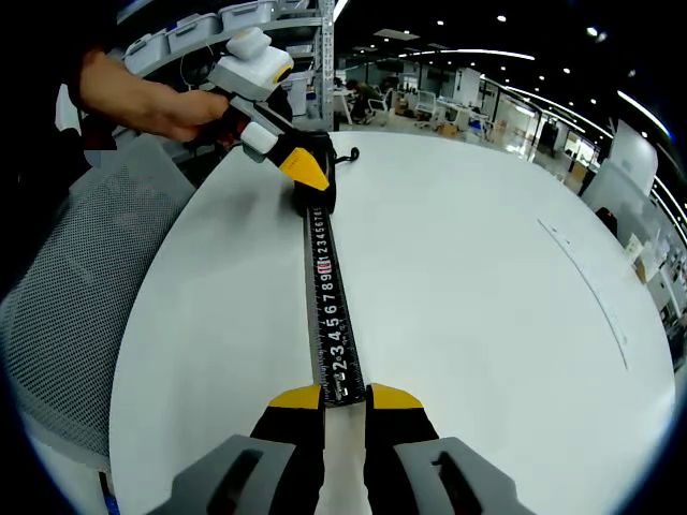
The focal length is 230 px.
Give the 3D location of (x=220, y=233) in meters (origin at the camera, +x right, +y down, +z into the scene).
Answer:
(-0.146, -0.047, 0.233)

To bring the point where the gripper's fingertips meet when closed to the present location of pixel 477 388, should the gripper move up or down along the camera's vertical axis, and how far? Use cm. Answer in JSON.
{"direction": "down", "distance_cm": 2.0}

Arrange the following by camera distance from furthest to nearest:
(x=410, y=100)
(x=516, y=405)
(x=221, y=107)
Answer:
(x=410, y=100)
(x=221, y=107)
(x=516, y=405)

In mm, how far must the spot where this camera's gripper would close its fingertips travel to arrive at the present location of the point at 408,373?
39

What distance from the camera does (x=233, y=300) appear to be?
0.172 metres

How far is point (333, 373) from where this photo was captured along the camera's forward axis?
116mm

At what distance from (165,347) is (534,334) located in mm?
322

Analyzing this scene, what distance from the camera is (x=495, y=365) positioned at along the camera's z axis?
0.137m

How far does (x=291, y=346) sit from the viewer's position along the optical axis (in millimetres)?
149

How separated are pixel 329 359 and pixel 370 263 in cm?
10.4

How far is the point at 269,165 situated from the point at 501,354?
43.7 cm

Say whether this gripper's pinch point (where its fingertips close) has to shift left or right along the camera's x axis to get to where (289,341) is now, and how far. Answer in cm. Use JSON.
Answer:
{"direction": "left", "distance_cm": 4.4}

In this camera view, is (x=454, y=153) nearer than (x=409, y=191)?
No

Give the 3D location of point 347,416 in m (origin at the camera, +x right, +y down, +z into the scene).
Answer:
(0.001, 0.086, 0.118)

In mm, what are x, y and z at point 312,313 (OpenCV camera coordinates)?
(-24, 29, 163)

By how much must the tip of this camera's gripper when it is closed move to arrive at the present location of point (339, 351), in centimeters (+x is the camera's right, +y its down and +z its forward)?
(-0.8, -1.7, 0.1)

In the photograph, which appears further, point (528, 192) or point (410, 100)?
point (410, 100)

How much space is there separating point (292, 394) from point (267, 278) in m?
0.120

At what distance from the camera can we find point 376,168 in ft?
1.138

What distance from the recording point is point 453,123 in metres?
3.361

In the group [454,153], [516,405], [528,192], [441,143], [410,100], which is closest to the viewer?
[516,405]

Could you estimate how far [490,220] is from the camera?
0.868 feet

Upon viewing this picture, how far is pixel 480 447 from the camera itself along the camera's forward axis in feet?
0.318

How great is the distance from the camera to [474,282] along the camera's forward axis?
190 mm

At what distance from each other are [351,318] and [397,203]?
6.85 inches

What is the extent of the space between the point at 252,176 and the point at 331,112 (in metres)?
0.770

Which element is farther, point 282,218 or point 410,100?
point 410,100
